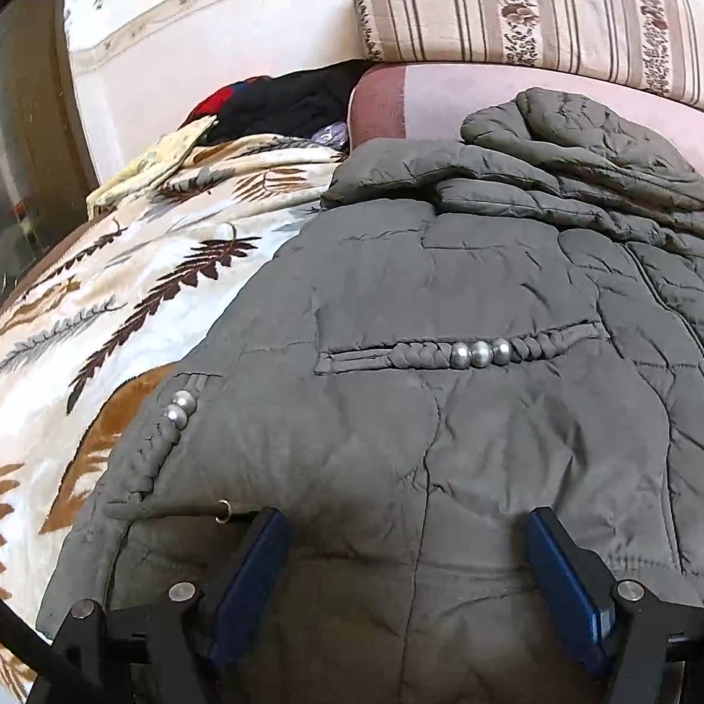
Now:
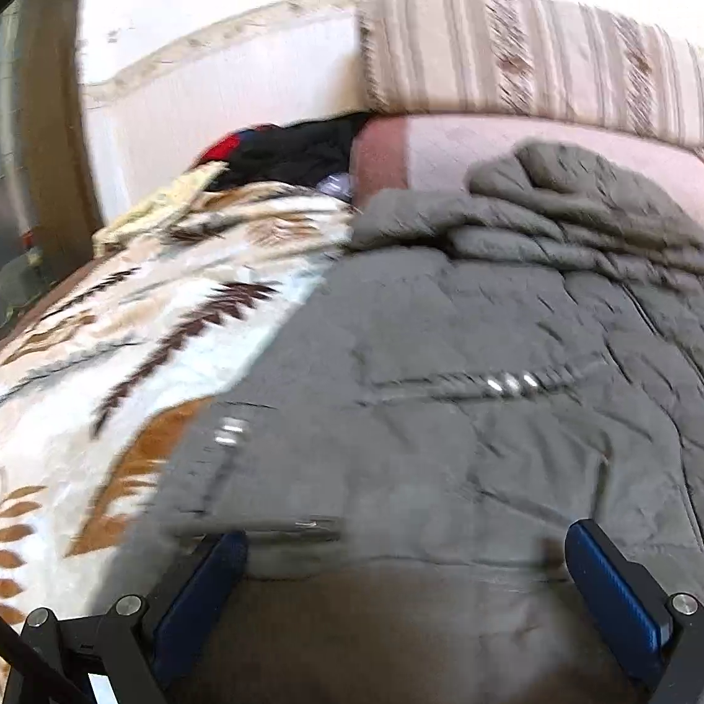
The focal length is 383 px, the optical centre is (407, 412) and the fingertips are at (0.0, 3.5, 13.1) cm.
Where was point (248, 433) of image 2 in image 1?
[196, 406]
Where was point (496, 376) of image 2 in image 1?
[468, 343]
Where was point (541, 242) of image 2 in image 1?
[536, 195]
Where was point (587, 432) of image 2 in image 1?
[560, 418]
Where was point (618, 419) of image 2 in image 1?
[600, 401]
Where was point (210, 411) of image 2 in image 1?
[168, 382]
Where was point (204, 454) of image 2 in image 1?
[153, 430]
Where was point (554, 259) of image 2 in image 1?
[549, 214]
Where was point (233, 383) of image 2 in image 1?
[196, 350]
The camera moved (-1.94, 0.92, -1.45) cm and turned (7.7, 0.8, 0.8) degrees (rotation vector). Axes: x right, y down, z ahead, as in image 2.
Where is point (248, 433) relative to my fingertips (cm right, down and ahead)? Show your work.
Same point in image 1: (196, 406)
Lens distortion: too large to triangulate
Depth ≈ 14.9 cm
Right of the camera ≈ -6.6 cm
Down from the camera ≈ 0.9 cm
Offset = (right, down, depth) - fingertips = (-6.6, 0.9, 14.9) - (0.0, 3.5, 13.1) = (-6.6, -2.6, 1.8) cm
Between the fingers? no
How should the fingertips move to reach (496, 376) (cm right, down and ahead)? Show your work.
Same point in image 1: (468, 343)
Lens distortion: small
Without the rotation = (468, 343) rotated by (-7.7, -0.8, -0.8) degrees = (461, 394)
Parallax in x = 461 - 496 = -35 px
Pixels from centre = 461 - 407 = 54 px
Depth = (focal length × move right - pixels from centre × move ahead) / parallax = (383 × (-1.94) - 54 × (-1.45)) / (-35) = (-743.02 - (-78.3)) / (-35) = -664.72 / (-35) = 19.0 cm
Right of the camera = (x - centre x) × depth / focal length = (496 - 407) × 19.0 / 383 = 4.4 cm
Down from the camera = (y - centre y) × depth / focal length = (376 - 412) × 19.0 / 383 = -1.8 cm
Offset = (right, down, depth) - fingertips = (4.4, -1.8, 19.0) - (0.0, 3.5, 13.1) = (4.4, -5.3, 5.9) cm
Between the fingers? no
